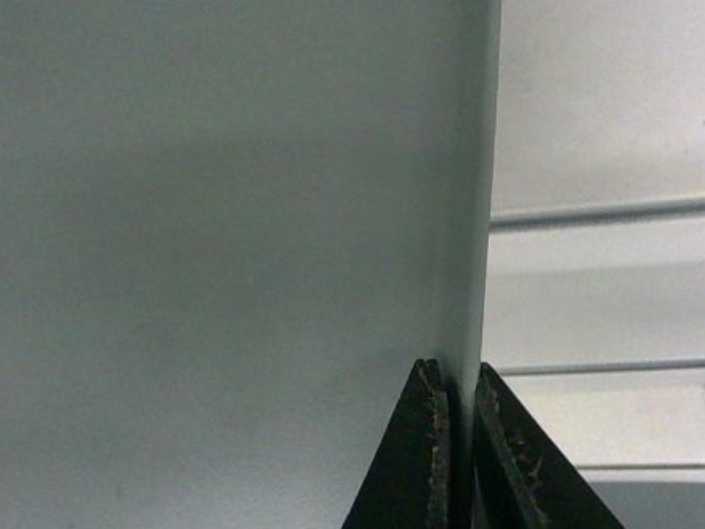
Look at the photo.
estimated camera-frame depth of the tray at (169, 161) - 13.3 centimeters
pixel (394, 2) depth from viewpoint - 12.9 centimeters
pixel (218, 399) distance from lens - 11.6 centimeters
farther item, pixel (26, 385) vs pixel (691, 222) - Pixel (691, 222)
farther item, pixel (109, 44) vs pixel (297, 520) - Pixel (109, 44)
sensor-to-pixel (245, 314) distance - 11.9 centimeters
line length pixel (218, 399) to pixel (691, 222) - 21.3 centimeters
